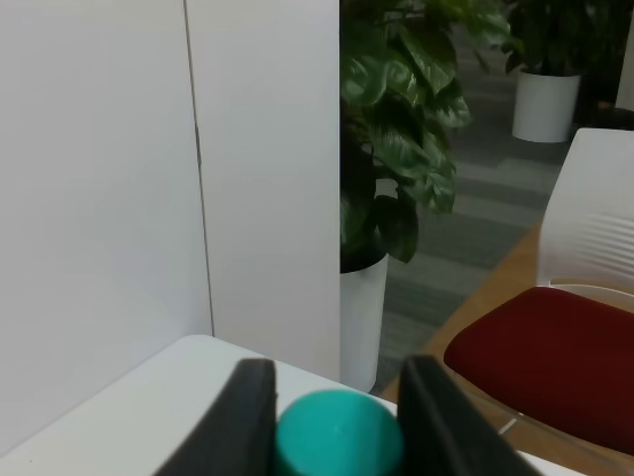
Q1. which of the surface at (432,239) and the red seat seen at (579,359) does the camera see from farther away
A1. I'd go with the surface at (432,239).

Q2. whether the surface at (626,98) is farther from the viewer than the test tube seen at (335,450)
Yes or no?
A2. yes

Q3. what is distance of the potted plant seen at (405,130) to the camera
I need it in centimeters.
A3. 144 centimeters or so.

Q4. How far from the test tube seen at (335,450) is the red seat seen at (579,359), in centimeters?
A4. Close to 127 centimeters.

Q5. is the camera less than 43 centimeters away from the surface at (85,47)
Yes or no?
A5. no

